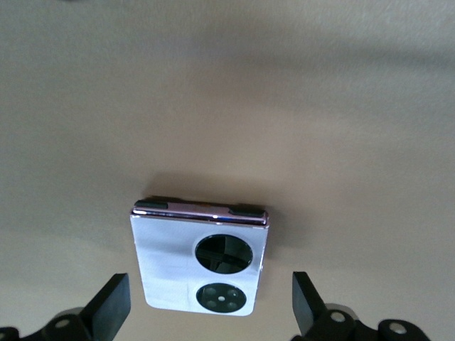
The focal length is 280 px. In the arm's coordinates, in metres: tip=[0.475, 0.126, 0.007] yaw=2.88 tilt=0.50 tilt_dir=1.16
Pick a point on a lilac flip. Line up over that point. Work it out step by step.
Lilac flip: pixel (198, 258)
Where the gripper would land: (212, 276)
Error right in the image ~ -0.008 m
Error up in the image ~ 0.014 m
Image right, in the arm's axes = (cos(yaw), sin(yaw)) = (cos(2.88), sin(2.88)) = (-0.966, 0.259)
Image up, in the arm's axes = (-sin(yaw), cos(yaw)) = (-0.259, -0.966)
Move = error right * image right + error up * image up = -0.008 * (-0.966, 0.259) + 0.014 * (-0.259, -0.966) = (0.004, -0.016) m
Goal = tip + move = (0.475, 0.126) + (0.004, -0.016) = (0.479, 0.110) m
Distance to move = sqrt(0.004**2 + (-0.016)**2) = 0.016 m
Lined up before the move (within 0.02 m)? 0.016 < 0.02, so yes
